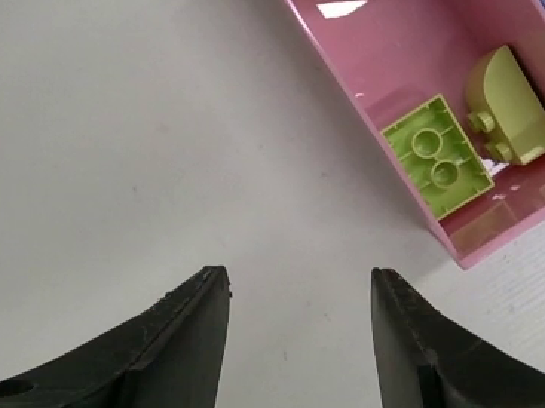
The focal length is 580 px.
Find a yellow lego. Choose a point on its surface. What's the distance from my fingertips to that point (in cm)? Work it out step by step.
Where the fingertips would meet: pixel (294, 279), depth ≈ 14.9 cm
Yellow lego: pixel (507, 110), depth ≈ 24.0 cm
Forward = object depth − fingertip depth = 24.0 − 14.9 = 9.1 cm
Right of the fingertips ≈ 8.4 cm
Down from the fingertips ≈ -6.0 cm
Straight-line distance = √(forward² + right² + down²) = √(9.1² + 8.4² + (-6.0)²) = 13.8 cm
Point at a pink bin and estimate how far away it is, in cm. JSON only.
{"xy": [400, 40], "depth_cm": 26.8}
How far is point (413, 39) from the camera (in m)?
0.267
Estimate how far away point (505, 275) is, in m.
0.286
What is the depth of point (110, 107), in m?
0.276
